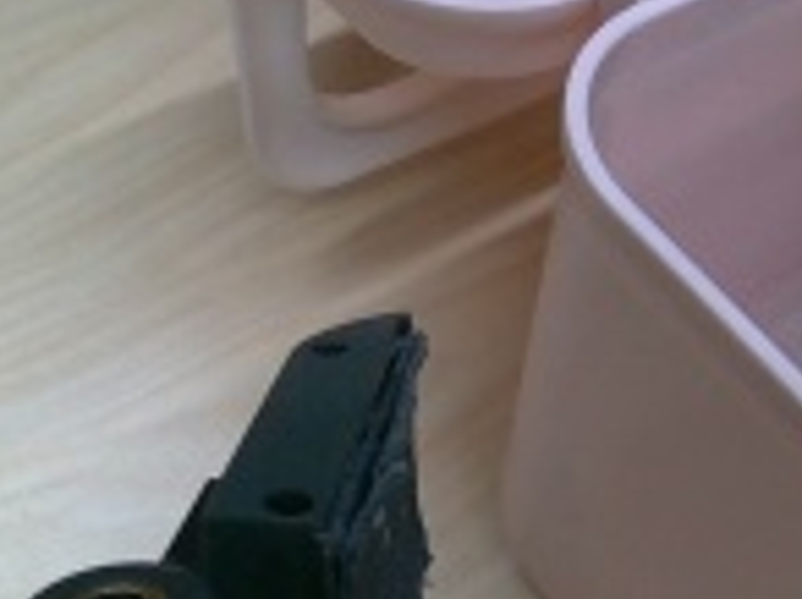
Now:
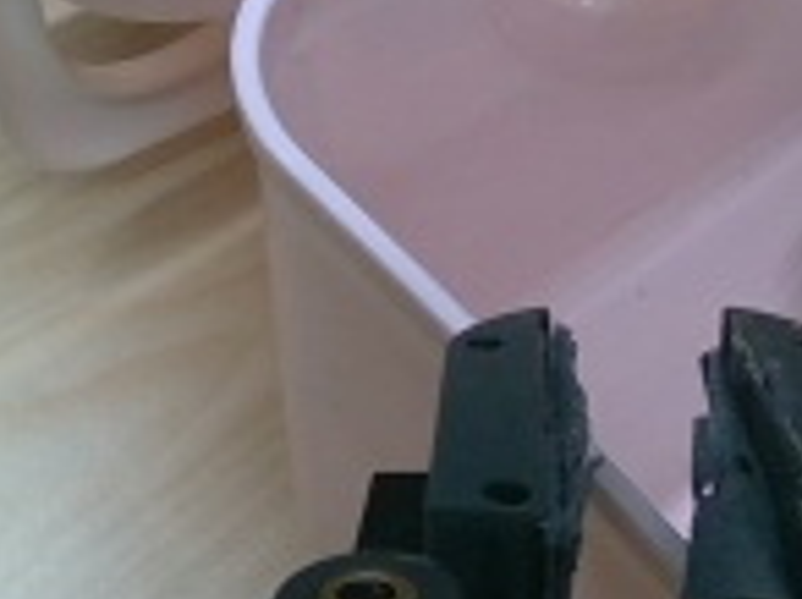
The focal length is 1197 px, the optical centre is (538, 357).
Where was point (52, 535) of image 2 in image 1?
hidden
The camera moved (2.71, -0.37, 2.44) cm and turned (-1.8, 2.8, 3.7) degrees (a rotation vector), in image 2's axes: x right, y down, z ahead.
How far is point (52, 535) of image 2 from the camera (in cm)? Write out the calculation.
In image 1: hidden, so can't triangulate
Estimated depth ≈ 22.6 cm
